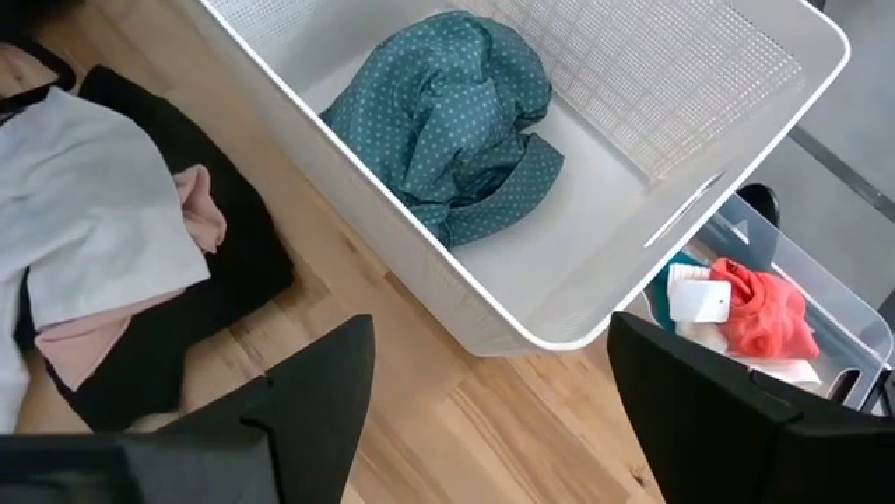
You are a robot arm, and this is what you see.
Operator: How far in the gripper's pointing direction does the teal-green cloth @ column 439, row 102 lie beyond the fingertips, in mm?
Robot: About 261 mm
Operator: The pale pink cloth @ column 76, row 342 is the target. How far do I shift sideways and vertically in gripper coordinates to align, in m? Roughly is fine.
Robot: 0.29 m left and 0.12 m down
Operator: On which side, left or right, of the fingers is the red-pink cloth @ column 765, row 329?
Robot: Right
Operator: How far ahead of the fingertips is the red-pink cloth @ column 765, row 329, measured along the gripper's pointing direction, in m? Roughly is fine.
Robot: About 0.23 m
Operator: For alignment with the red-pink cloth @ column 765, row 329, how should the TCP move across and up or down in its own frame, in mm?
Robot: 244 mm right and 136 mm down
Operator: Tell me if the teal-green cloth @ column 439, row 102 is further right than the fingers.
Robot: No
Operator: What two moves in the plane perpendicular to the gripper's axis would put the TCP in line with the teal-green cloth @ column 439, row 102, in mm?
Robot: 24 mm left and 40 mm up
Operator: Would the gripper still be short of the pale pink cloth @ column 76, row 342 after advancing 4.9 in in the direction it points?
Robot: Yes
